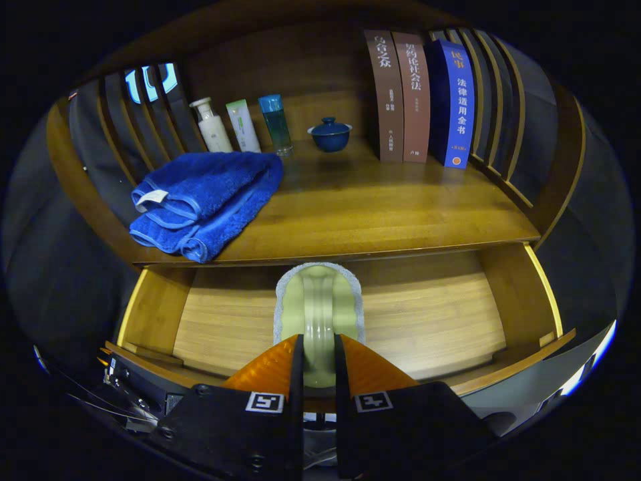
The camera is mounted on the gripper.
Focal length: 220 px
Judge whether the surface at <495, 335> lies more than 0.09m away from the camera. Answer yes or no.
Yes.

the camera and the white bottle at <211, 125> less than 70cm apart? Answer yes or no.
Yes.

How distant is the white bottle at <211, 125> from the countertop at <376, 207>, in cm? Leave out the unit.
33.0

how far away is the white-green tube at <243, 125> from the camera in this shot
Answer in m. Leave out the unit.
0.317

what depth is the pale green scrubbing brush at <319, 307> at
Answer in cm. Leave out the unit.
13.6

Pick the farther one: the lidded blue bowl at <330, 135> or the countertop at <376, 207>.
lidded blue bowl

